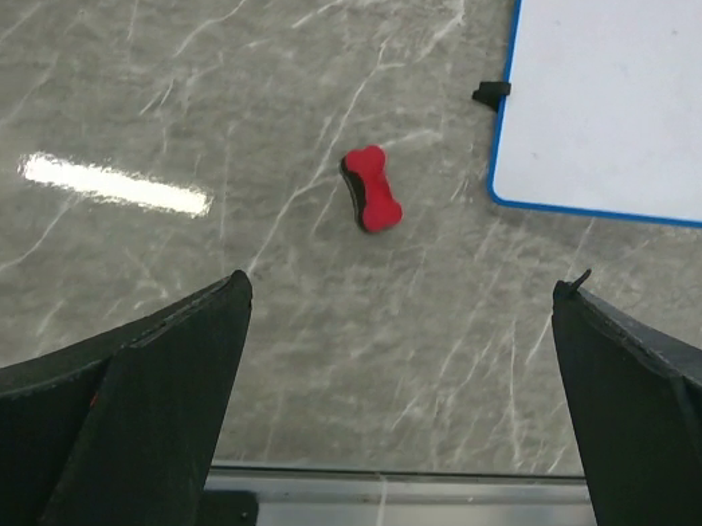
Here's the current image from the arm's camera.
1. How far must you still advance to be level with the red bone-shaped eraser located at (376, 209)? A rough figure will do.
about 22 centimeters
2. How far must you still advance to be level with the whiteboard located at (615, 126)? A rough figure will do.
about 30 centimeters
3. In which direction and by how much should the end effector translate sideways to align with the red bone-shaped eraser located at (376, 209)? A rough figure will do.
4 centimeters to the left
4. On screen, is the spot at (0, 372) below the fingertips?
yes
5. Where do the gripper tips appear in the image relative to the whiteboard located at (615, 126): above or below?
below
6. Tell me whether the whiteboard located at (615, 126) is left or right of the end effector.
right
